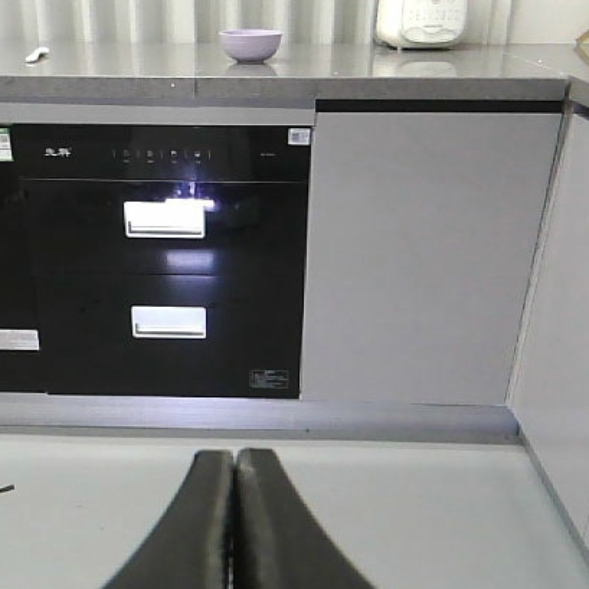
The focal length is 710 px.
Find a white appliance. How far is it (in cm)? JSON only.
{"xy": [405, 22], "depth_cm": 165.3}
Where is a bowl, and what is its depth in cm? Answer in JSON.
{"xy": [245, 43], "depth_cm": 144.8}
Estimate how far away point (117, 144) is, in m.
1.40
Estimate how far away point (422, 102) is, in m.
1.33
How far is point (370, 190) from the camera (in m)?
1.41
